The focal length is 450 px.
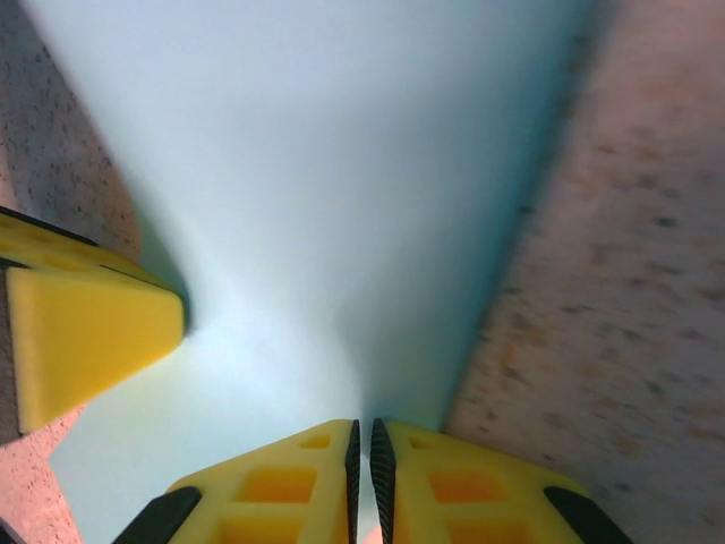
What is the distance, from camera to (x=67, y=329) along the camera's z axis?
92mm

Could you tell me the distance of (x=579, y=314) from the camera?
0.218 feet

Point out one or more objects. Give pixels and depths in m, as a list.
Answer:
- sheet (340, 170): 0.082 m

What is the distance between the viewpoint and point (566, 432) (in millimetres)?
72

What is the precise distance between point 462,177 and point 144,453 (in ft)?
0.48

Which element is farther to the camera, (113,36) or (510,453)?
(113,36)

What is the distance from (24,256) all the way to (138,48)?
5.6cm

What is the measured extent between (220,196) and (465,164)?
5.8 cm

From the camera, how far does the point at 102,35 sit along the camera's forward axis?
4.43 inches

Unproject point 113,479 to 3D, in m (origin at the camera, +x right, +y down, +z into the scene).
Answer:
(-0.100, 0.081, 0.174)

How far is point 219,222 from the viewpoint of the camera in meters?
0.10

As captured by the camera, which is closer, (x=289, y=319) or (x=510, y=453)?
(x=510, y=453)

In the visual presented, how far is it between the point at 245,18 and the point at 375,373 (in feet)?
0.25

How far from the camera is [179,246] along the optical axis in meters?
0.12

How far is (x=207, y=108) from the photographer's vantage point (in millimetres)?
98

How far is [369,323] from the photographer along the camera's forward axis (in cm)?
8.7

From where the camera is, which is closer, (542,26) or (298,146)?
(542,26)

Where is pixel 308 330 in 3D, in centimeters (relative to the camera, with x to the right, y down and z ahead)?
(-1.2, 1.2, 9.7)
